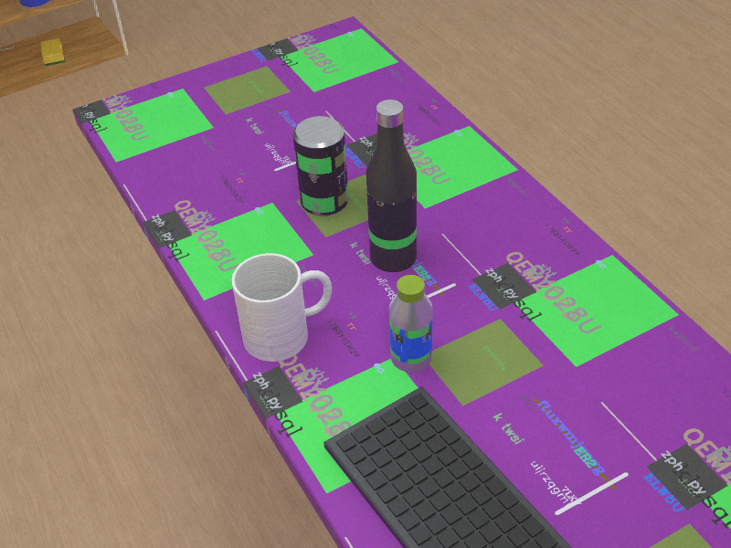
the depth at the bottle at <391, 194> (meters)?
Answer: 1.15 m.
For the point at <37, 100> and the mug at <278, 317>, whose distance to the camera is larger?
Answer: The point at <37, 100>.
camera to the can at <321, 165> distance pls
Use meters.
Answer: 1.26 m.
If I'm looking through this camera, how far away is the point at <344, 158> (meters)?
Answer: 1.28 m.
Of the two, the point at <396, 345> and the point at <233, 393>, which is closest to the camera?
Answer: The point at <396, 345>.
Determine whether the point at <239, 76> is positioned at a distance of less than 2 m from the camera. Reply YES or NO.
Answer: YES.
